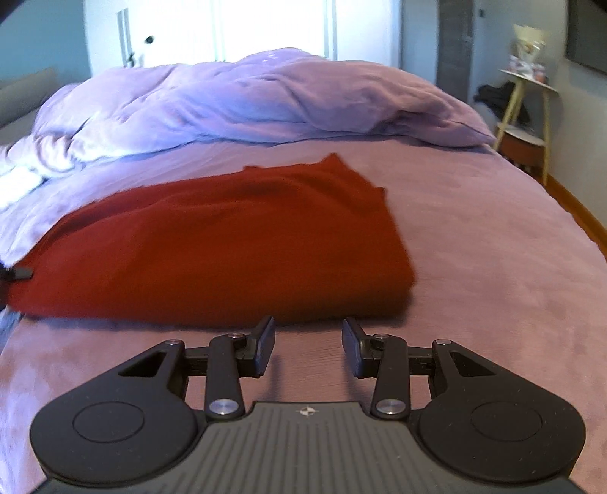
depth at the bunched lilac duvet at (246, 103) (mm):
516
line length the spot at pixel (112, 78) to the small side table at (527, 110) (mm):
2611
